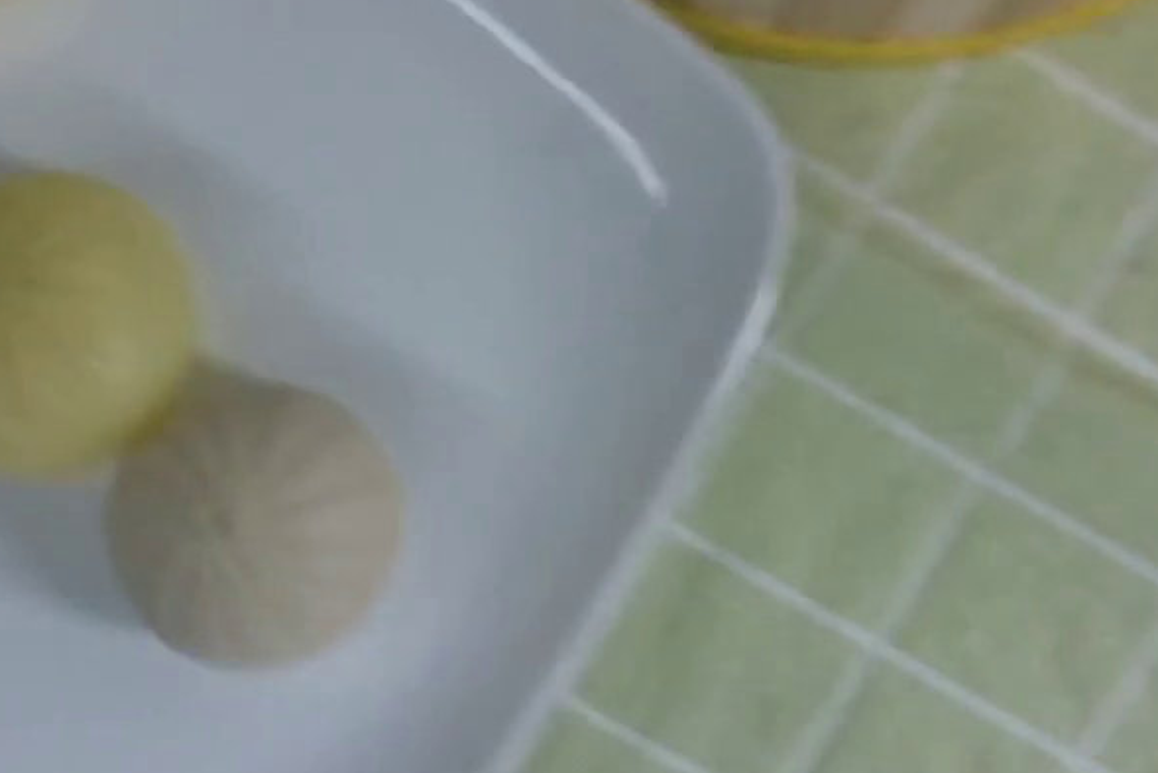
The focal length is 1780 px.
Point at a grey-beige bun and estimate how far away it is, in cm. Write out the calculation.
Position in the image: (254, 520)
Endpoints: (113, 478), (393, 572)
Size in pixels = √((393 - 113)² + (572 - 478)²) = 295 px
Physical size ≈ 5.3 cm
Depth = focal length · physical size / size in pixels = 1780 · 5.3 / 295 = 32.0 cm
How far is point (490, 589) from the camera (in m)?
0.347
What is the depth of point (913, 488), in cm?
35.4
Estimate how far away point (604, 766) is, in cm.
35.3
